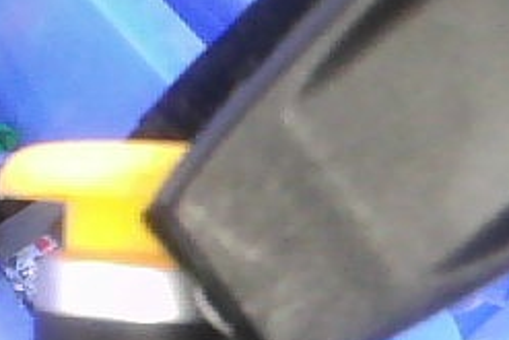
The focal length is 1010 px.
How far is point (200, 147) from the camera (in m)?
0.104
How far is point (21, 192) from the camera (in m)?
0.112
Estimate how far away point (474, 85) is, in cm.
10.6
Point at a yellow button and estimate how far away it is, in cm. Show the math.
Location: (102, 180)
Edge pixels: (82, 256), (94, 141)
Size in the image = sqrt((94 - 82)**2 + (256 - 141)**2) = 116 px
Physical size ~ 1.2 cm
Depth = focal length * physical size / size in the image = 1010 * 1.2 / 116 = 10.4 cm
